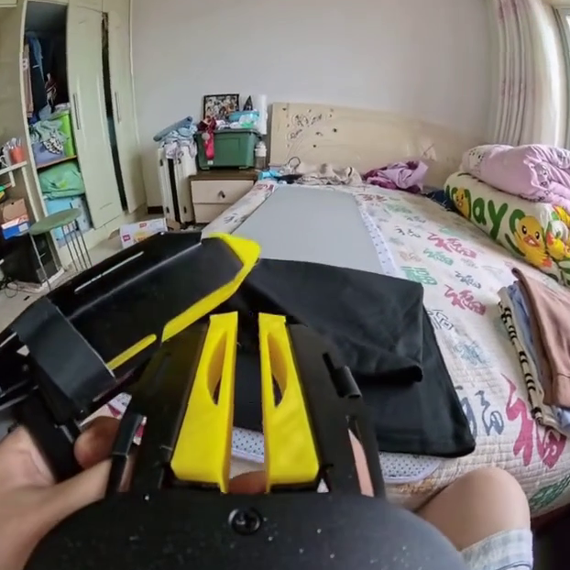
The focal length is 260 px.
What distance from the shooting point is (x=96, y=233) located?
2582 millimetres

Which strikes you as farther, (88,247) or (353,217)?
(88,247)

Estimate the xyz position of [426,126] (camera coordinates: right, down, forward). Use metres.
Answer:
(1.650, -1.861, 2.528)

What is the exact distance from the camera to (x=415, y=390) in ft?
1.466

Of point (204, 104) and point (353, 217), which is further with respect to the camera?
point (204, 104)

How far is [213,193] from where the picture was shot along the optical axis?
8.381 ft

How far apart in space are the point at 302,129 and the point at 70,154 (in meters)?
2.589

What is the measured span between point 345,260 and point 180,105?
3.265 meters

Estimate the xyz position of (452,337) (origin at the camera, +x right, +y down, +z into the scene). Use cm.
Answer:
(46.3, 12.6, 62.8)

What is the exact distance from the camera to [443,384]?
1.561ft

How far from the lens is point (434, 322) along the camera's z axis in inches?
26.73

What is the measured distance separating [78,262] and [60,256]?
0.208 meters

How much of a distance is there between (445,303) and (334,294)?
0.411 metres

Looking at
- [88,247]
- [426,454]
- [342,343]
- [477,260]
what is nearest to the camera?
[426,454]

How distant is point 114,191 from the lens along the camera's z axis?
278.7 centimetres

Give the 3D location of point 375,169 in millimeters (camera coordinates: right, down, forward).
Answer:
(1016, -1298, 2735)

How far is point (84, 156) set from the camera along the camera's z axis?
222.8 cm

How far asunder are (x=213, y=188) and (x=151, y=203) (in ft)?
4.963

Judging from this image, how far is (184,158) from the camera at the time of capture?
8.213 ft

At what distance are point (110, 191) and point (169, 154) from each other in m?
0.993

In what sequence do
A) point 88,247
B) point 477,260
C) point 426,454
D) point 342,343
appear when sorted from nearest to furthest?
point 426,454, point 342,343, point 477,260, point 88,247

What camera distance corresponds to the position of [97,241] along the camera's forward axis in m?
2.584
